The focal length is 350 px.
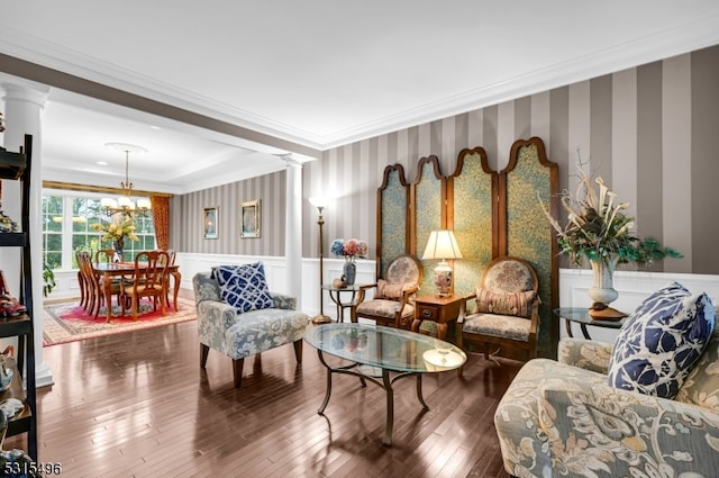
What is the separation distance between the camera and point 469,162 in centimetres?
371

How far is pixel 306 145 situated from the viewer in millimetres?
4961

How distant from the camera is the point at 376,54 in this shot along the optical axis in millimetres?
2855

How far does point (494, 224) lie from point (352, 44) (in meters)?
2.12

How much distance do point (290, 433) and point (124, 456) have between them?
89cm

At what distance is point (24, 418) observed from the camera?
51.6 inches

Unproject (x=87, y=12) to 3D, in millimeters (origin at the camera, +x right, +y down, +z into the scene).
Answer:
(-1804, -1495, 2314)

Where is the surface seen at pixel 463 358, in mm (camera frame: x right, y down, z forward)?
(623, 714, 2096)

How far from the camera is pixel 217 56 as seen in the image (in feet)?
9.41

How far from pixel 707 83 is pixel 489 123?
1.60 m

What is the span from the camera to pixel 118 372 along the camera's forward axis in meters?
3.11

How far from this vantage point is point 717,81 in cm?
253

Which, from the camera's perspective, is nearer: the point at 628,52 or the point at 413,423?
the point at 413,423

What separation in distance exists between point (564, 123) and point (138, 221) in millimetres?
8608

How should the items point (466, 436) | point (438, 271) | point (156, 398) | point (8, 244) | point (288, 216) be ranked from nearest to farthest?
point (8, 244) < point (466, 436) < point (156, 398) < point (438, 271) < point (288, 216)

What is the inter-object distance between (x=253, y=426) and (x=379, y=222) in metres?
2.72

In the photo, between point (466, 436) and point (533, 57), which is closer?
point (466, 436)

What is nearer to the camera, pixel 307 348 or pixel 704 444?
pixel 704 444

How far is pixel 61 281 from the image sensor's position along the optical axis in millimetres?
6996

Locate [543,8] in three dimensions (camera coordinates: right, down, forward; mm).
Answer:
(1220, -1530, 2322)

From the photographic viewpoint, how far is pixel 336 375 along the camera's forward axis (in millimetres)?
3076

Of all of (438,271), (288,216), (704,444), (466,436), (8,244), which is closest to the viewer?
(704,444)

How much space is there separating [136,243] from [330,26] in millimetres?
7699
